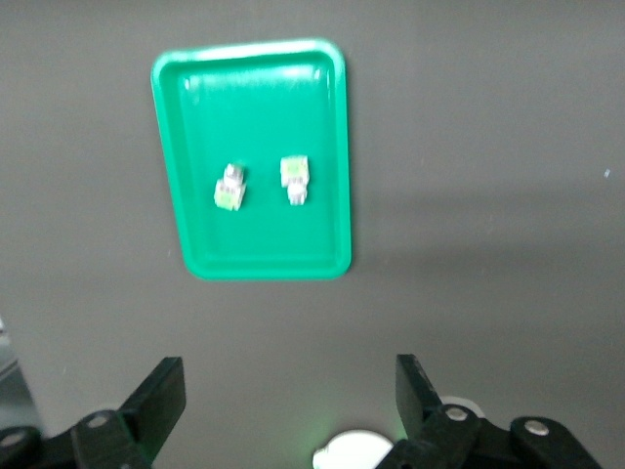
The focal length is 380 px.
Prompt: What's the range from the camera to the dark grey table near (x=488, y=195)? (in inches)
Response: 21.3 inches.

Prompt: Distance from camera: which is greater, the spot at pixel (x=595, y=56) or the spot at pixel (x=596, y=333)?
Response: The spot at pixel (x=596, y=333).

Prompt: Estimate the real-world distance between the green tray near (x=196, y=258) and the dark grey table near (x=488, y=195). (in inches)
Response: 17.9 inches.

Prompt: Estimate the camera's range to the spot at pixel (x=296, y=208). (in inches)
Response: 22.8 inches.

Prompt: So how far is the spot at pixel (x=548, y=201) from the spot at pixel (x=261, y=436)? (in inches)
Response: 26.0 inches.

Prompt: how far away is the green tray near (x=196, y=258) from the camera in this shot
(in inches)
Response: 23.9 inches.

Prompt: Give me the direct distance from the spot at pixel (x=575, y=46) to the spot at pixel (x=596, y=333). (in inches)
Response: 16.8 inches.

